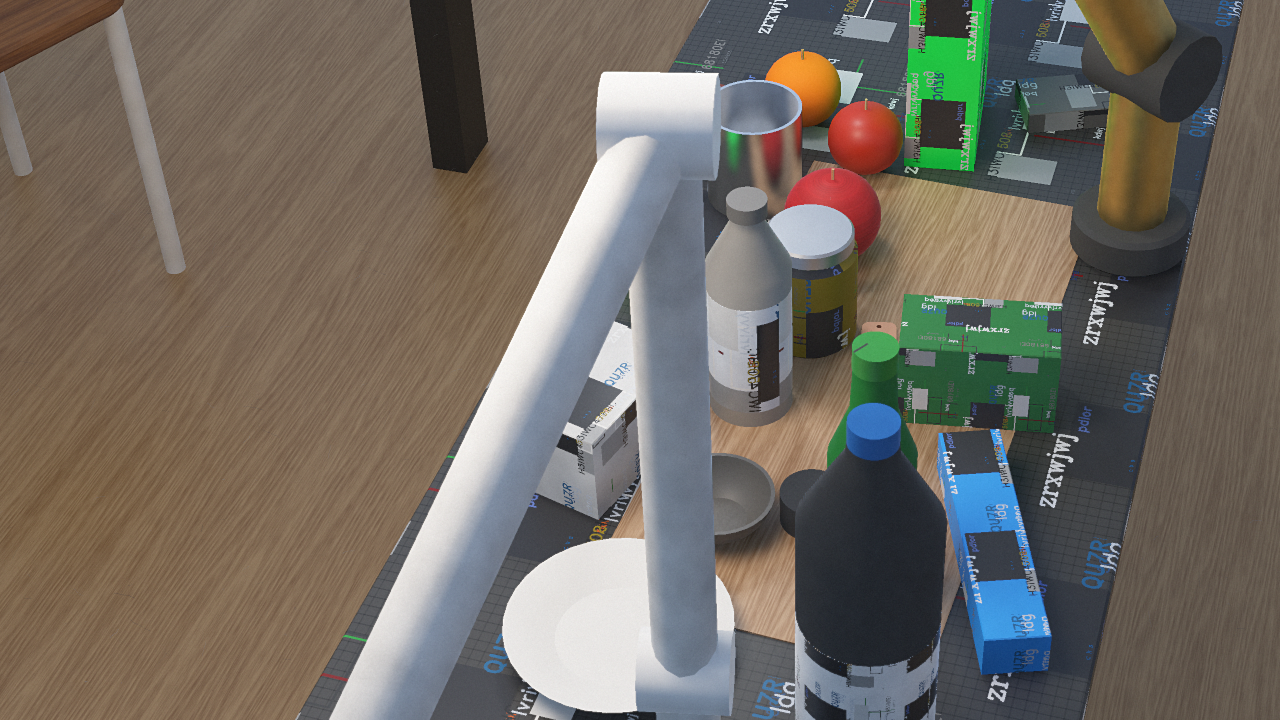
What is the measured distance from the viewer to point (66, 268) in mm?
3010

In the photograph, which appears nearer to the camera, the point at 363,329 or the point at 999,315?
the point at 999,315

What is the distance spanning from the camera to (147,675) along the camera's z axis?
95.19 inches

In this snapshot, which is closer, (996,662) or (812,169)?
(996,662)

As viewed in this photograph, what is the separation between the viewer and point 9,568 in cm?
256.0

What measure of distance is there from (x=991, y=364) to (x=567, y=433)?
1.056 feet

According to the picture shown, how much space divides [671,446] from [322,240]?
196.4cm

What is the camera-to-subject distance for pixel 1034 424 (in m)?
1.589

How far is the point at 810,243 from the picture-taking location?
161.3 cm

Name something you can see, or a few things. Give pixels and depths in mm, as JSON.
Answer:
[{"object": "box", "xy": [1061, 103], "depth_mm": 1890}]

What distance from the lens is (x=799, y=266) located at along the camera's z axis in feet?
5.278

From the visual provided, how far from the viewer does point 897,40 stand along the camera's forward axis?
2.021 meters

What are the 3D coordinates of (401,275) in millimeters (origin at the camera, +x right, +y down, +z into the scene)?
(-338, -120, 2958)

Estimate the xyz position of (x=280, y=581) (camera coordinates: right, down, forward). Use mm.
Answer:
(-434, 267, 2520)

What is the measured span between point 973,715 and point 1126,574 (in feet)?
3.678

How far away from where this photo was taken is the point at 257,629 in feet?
8.081

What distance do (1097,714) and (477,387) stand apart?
0.927m
